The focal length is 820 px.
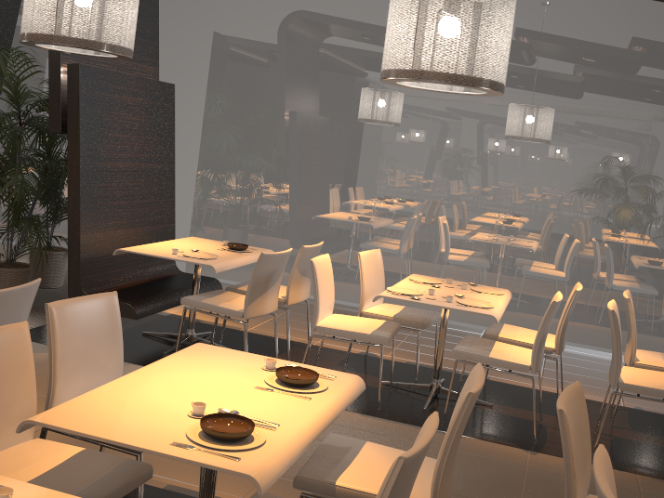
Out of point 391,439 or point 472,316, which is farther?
point 472,316

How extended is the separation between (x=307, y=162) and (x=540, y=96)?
2.38 m

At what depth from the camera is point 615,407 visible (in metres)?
6.05

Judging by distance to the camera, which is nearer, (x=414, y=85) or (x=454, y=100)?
(x=414, y=85)

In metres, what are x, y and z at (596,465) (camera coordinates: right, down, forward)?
(0.72, 0.59, 2.30)

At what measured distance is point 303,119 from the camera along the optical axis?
826 cm

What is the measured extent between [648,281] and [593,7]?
8.36ft

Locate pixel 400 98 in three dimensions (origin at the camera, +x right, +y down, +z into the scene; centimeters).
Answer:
(67, -148, 795)

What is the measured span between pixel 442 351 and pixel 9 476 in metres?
3.52

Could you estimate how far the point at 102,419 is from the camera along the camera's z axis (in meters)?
2.57

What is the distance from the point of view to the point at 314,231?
8.33 metres

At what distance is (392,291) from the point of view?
213 inches

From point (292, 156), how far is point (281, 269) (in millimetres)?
2791

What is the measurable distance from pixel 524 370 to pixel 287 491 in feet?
5.87

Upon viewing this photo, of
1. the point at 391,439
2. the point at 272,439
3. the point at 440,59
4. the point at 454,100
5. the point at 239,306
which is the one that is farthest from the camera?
the point at 454,100

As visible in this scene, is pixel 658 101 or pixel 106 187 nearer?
pixel 106 187

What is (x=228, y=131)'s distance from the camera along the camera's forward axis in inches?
335

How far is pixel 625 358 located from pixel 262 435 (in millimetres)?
3760

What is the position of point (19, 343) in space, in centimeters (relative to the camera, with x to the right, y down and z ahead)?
(-111, 33, 296)

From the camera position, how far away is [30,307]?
149 inches

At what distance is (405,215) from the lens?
8.05 m

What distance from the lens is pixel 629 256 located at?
7.49m

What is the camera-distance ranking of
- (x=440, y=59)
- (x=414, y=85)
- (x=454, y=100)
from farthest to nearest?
(x=454, y=100) → (x=414, y=85) → (x=440, y=59)
